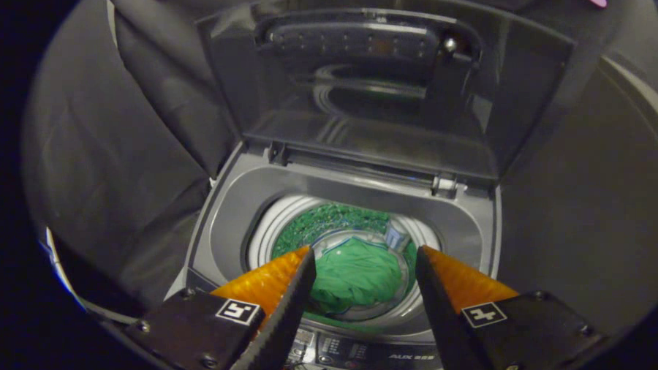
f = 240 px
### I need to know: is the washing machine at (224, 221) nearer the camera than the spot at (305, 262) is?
no

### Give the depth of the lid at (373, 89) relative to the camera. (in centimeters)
19.6 cm

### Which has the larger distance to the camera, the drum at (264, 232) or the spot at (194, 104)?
the spot at (194, 104)

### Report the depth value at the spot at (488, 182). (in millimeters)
240 mm

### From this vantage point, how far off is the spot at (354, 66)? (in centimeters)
17.8 cm

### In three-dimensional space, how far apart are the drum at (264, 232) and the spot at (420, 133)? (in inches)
10.7 in

